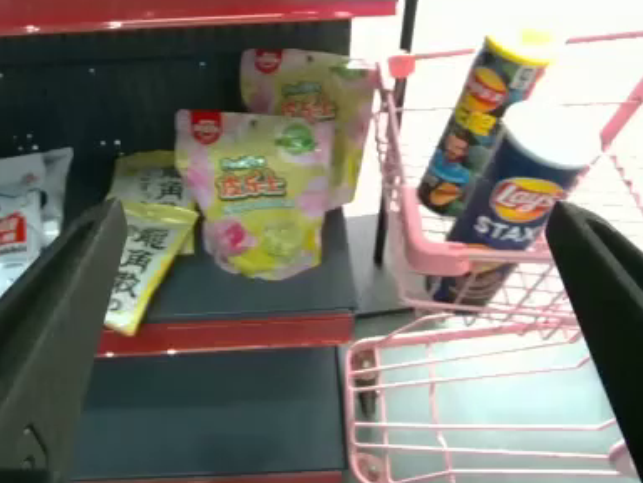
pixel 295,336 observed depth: 66.6 centimetres.
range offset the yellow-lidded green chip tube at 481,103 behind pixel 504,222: 8.4 centimetres.
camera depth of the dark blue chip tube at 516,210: 43.2 centimetres.
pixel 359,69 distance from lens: 67.9 centimetres.
